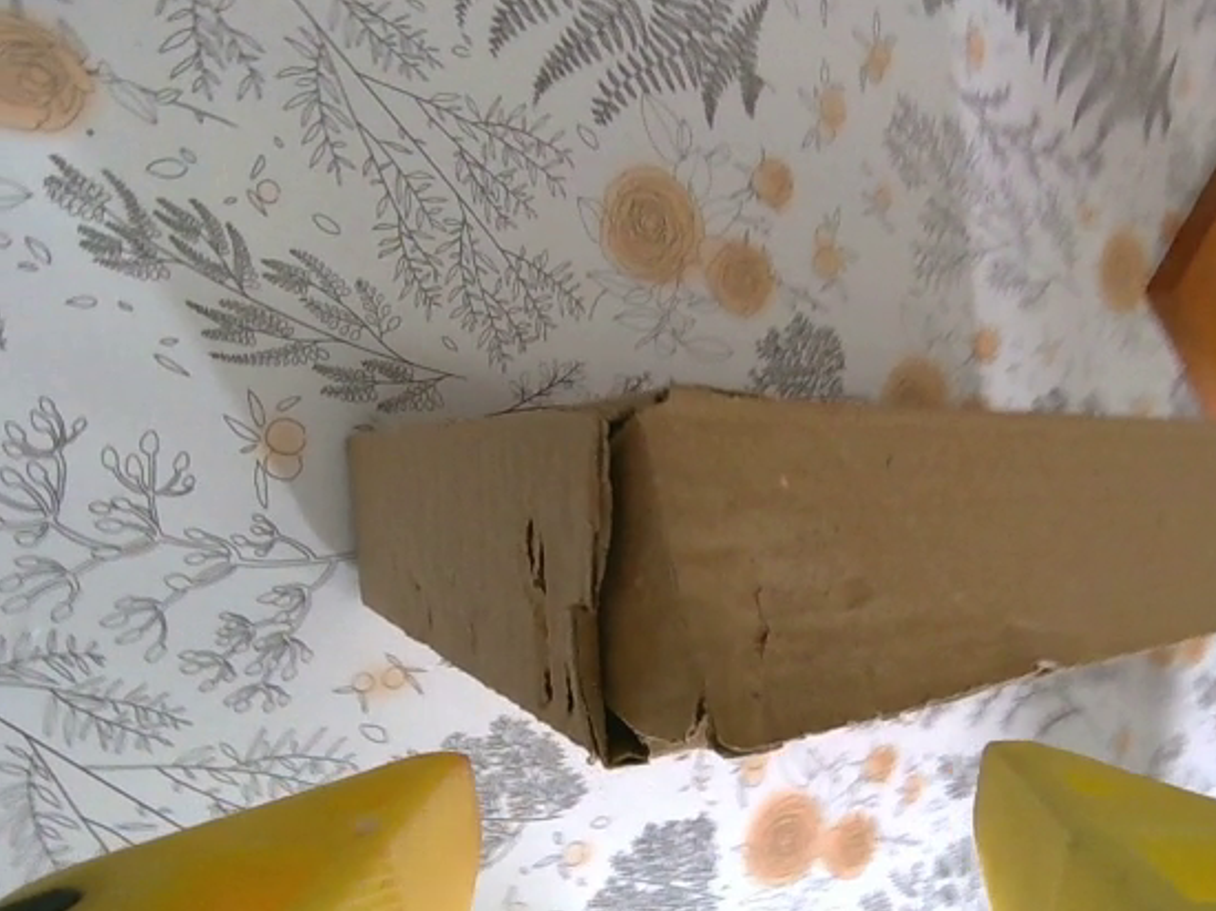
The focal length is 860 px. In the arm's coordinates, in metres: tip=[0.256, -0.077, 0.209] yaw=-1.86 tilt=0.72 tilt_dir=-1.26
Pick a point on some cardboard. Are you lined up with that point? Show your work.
Cardboard: at (684, 567)
Going straight down, the gripper lands at: (334, 562)
Gap right in the image ≈ 0.013 m
Gap up in the image ≈ 0.020 m
Image right, in the arm's axes = (cos(yaw), sin(yaw)) = (cos(-1.86), sin(-1.86)) = (-0.285, -0.958)
Image up, in the arm's axes = (-sin(yaw), cos(yaw)) = (0.958, -0.285)
Move = gap right * image right + gap up * image up = 0.013 * (-0.285, -0.958) + 0.020 * (0.958, -0.285) = (0.015, -0.018) m
Goal = tip + move = (0.256, -0.077) + (0.015, -0.018) = (0.271, -0.095) m
Distance to move = sqrt(0.015^2 + (-0.018)^2) = 0.023 m
Lined up (within 0.02 m)? 0.023 >= 0.02, so no
